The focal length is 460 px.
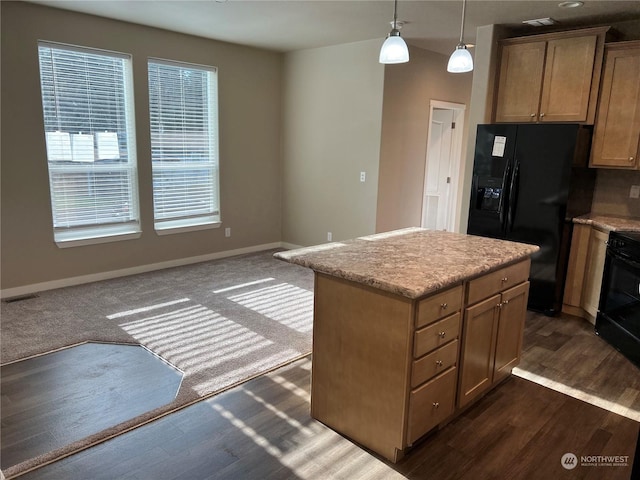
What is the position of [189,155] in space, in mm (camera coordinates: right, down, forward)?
(-1579, -1022, 5551)

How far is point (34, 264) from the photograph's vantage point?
447cm

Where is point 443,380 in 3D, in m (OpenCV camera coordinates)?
(0.62, 0.70, 2.29)

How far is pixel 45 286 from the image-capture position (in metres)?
4.55

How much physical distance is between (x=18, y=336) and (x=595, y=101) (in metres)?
5.05

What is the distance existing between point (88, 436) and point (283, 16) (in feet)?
12.3

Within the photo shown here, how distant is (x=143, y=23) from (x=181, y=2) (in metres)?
1.06

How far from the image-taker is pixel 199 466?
212 cm

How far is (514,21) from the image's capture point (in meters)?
4.18

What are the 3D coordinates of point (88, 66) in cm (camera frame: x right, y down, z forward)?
(-230, -172, 456)

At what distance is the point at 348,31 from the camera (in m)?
4.83

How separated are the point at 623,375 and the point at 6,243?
17.0 ft

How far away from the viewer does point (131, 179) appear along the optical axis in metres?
5.05

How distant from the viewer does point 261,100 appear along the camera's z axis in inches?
242

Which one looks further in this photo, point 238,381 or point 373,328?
point 238,381

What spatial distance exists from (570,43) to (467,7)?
999 millimetres

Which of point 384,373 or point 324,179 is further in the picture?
point 324,179

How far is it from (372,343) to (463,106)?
4987 mm

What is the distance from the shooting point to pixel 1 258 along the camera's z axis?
427 cm

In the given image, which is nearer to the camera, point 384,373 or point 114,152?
point 384,373

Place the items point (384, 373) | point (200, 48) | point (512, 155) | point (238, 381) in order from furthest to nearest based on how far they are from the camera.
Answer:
point (200, 48) > point (512, 155) > point (238, 381) > point (384, 373)

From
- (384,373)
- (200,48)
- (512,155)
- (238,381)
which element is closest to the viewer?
(384,373)

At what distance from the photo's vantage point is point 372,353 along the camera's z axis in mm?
2152
